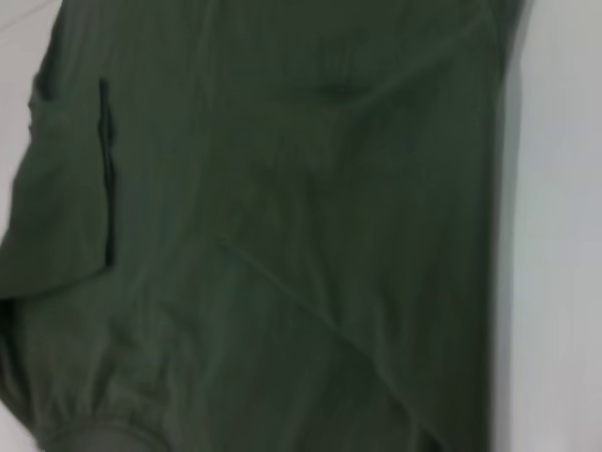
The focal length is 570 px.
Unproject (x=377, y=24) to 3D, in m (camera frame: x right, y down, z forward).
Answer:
(0.040, -0.115, 0.325)

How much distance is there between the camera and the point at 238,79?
1.310 ft

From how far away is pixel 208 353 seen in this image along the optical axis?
347 mm

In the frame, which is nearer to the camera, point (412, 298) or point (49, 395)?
point (412, 298)

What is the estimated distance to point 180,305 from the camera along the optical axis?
0.376m

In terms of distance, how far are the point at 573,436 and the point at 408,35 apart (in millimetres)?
209

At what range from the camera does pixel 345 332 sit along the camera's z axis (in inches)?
11.24

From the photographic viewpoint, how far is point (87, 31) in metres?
0.578

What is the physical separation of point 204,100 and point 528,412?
30.2 centimetres

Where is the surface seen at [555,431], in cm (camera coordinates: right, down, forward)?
(9.4, 7.7, 21.7)

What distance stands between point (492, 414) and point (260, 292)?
14.7cm

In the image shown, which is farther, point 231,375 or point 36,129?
point 36,129

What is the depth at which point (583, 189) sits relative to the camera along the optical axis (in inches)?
9.12

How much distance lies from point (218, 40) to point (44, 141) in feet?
0.773

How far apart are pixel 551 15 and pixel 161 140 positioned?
0.290 metres

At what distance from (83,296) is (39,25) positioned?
38.5cm

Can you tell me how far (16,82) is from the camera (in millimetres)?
676

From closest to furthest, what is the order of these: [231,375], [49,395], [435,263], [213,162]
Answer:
[435,263], [231,375], [213,162], [49,395]

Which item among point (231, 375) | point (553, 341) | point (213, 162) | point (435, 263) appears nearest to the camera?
point (553, 341)

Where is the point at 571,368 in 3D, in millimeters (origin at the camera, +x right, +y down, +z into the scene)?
(100, 54, 218)

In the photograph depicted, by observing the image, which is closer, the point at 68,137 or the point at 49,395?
the point at 49,395

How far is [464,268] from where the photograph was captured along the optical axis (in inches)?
10.05

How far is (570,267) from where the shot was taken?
22.8 centimetres
